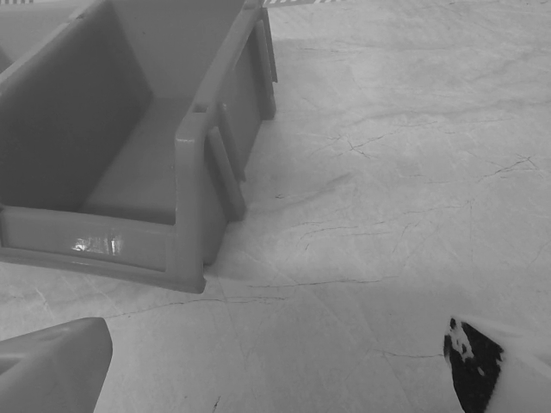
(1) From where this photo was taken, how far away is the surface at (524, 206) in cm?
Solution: 17.5
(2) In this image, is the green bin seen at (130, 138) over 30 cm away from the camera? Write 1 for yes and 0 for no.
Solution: 0
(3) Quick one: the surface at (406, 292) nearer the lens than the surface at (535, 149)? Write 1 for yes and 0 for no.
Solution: 1
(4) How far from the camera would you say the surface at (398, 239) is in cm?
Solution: 17.4
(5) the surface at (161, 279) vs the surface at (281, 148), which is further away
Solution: surface at (281, 148)
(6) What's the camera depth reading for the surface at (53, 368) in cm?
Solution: 7.2
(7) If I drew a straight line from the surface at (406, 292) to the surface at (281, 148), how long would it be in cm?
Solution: 12.0
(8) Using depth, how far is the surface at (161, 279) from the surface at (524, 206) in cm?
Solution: 18.4
